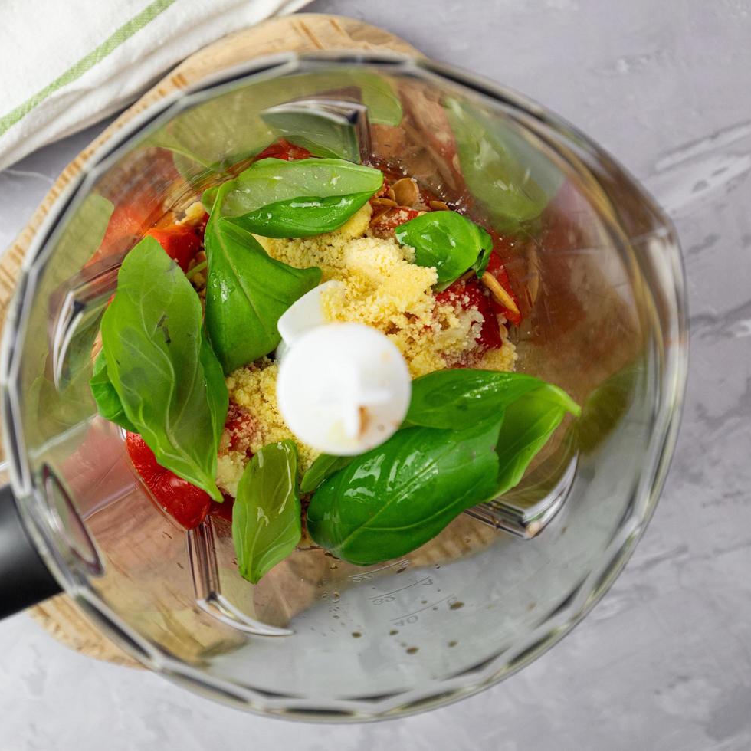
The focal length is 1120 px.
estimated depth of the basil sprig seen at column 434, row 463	0.299 m
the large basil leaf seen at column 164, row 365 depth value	0.307 m
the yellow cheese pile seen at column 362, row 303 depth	0.316 m
